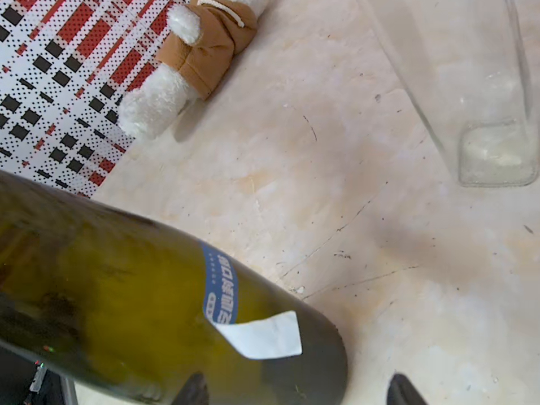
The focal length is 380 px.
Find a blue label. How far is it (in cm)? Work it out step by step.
Pixel: (219, 304)
Opposite edges: (218, 250), (221, 323)
Span in the image = √((221 - 218)² + (323 - 250)²) = 73 px
Real span ≈ 3.3 cm
Distance = focal length · real span / span in the image = 380 · 3.3 / 73 = 17.2 cm
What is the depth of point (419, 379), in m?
0.23
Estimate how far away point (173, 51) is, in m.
0.53
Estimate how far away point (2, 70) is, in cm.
61.7
